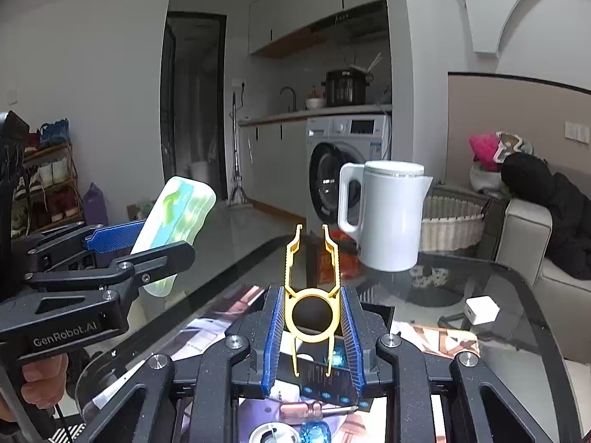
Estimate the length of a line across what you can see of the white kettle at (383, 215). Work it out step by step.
Real size ≈ 19.8 cm
Endpoints: (337, 212), (422, 219)
Size in pixels = √((422 − 337)² + (219 − 212)²) = 85 px
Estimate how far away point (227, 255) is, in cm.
162.8
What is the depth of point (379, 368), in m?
0.071
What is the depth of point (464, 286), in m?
0.468
